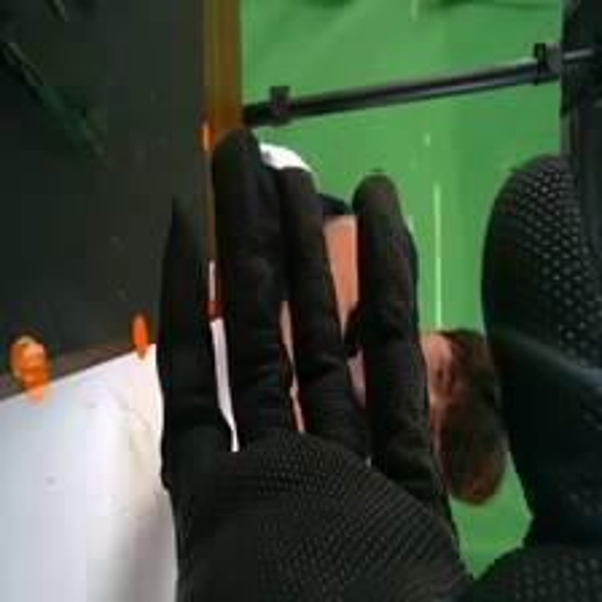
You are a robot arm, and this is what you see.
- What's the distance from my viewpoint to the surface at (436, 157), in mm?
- It's roughly 1433 millimetres from the lens.
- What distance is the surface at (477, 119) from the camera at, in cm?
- 142 centimetres or so.
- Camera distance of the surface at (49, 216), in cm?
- It's roughly 17 centimetres from the lens.
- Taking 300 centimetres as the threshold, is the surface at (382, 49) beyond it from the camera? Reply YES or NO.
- NO
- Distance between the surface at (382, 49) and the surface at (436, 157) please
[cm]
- Roughly 38 centimetres in a straight line.
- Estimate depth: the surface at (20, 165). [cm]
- 16 centimetres from the camera.
